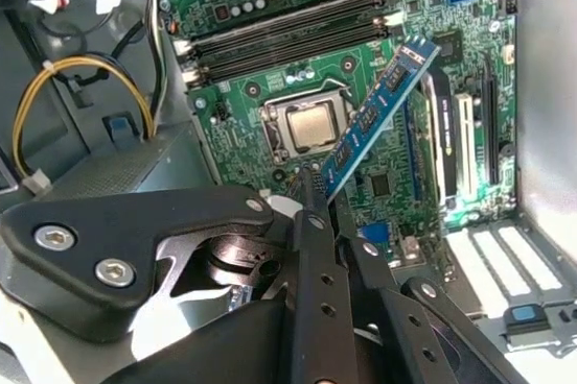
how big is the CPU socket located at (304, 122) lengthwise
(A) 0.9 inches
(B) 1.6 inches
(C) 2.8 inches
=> C
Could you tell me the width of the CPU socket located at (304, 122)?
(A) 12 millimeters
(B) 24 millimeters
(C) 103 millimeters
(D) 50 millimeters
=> D
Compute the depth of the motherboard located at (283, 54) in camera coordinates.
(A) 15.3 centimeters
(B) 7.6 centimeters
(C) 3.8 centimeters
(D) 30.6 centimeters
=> D
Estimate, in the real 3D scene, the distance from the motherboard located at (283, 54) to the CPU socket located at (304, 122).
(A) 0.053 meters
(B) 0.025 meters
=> A
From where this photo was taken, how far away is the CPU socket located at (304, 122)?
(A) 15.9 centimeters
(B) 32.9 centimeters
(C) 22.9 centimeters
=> B
